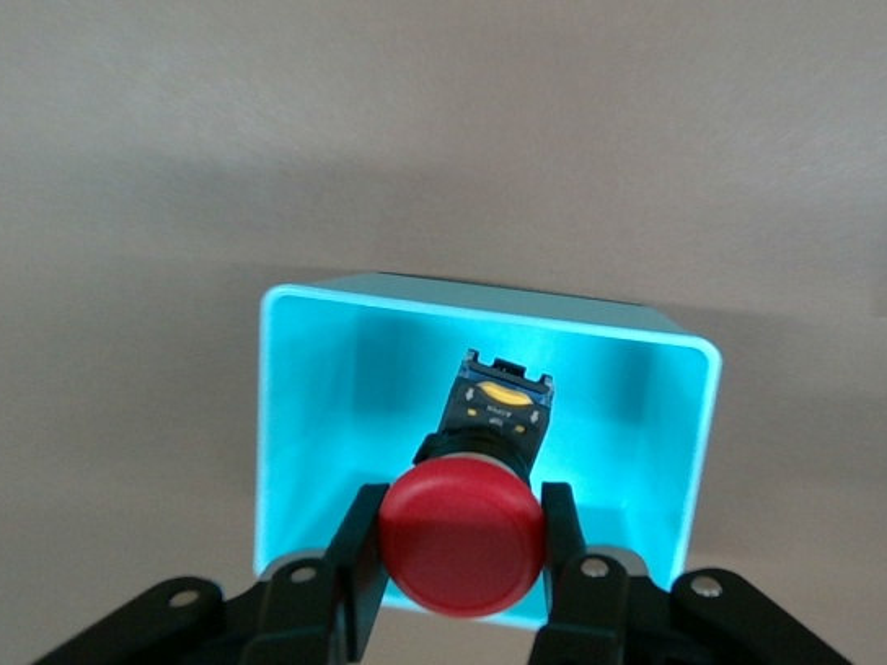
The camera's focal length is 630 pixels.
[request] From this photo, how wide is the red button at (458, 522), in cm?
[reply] about 3.6 centimeters
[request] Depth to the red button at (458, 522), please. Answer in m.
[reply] about 0.136 meters
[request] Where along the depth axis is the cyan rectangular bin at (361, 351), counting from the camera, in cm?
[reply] about 27.1 centimeters
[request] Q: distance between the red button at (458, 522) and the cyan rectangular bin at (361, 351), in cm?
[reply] about 14.6 centimeters
